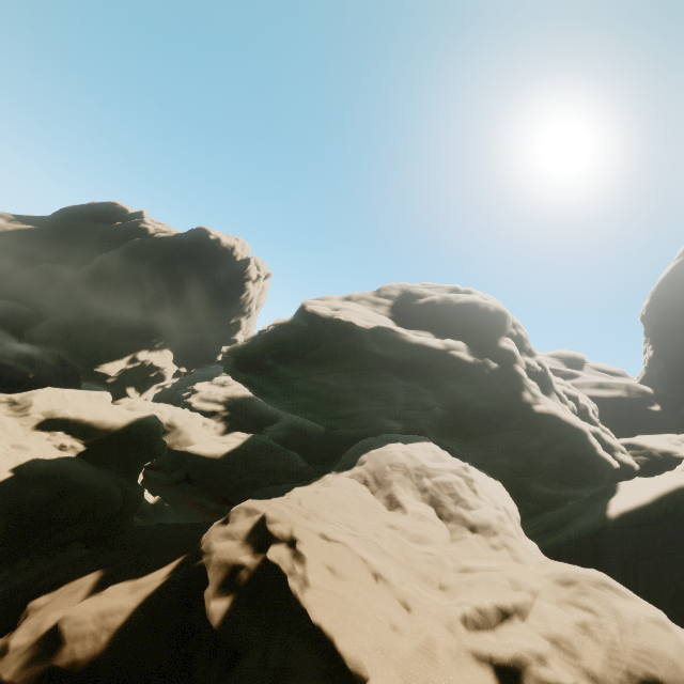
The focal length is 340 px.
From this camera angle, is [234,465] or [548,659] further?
[234,465]

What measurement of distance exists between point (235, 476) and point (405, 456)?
24.3 m

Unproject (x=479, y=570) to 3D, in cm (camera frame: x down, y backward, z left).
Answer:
(553, -829, -333)

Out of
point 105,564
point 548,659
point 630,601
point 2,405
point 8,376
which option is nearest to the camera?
point 548,659

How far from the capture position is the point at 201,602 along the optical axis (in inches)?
274

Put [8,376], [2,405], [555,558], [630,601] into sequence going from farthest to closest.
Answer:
[8,376] → [555,558] → [2,405] → [630,601]

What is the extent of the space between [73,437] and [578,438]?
118ft

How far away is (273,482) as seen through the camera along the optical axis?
31500 mm

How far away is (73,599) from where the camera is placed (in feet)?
25.4

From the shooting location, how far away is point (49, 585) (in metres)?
8.36

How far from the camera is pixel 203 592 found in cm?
712

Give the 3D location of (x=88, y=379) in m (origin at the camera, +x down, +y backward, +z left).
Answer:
(4.41, -39.72, 29.48)

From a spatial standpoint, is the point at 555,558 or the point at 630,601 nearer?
the point at 630,601

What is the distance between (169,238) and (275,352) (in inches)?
1481

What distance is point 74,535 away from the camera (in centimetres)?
1748

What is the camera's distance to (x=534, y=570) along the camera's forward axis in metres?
8.37

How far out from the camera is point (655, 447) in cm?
3294

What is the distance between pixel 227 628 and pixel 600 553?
84.2 feet

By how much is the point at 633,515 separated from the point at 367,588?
25.1 meters

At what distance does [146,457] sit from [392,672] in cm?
2123

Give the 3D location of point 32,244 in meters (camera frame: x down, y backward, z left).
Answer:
(-13.59, -47.53, 43.00)

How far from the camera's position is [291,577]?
6.93 meters
